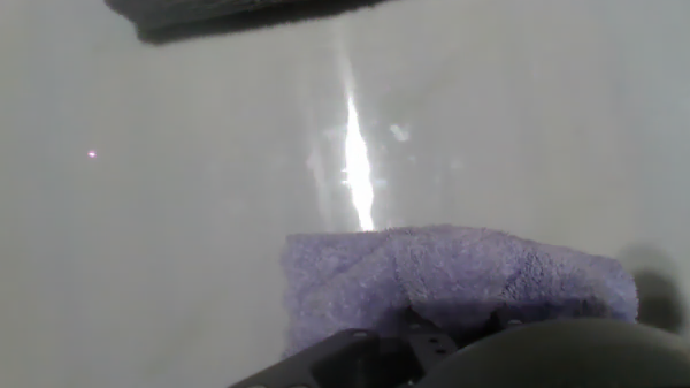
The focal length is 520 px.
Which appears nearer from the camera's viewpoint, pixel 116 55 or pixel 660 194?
pixel 660 194

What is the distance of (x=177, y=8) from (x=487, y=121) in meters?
0.150

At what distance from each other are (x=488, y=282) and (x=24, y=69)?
0.243 meters

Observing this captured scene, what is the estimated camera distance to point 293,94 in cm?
25.3

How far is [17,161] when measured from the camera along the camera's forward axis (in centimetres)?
25.6

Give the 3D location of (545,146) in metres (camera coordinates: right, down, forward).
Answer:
(0.095, -0.022, 0.244)

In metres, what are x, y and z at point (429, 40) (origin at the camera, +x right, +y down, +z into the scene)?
(0.041, -0.074, 0.252)

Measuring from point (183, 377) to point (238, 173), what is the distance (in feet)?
0.318

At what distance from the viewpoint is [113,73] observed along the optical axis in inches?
10.16

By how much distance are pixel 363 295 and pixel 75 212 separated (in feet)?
0.539

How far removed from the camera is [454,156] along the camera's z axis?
24.6 centimetres

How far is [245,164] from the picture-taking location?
0.822ft

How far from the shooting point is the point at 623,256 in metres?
0.237

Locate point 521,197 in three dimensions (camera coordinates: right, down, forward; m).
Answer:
(0.083, 0.002, 0.242)

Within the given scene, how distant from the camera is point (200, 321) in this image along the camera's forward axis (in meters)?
0.243

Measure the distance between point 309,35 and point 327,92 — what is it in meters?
0.030

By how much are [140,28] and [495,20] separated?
17.3 centimetres

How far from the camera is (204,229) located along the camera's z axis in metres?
0.248

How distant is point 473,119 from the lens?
24.7 cm
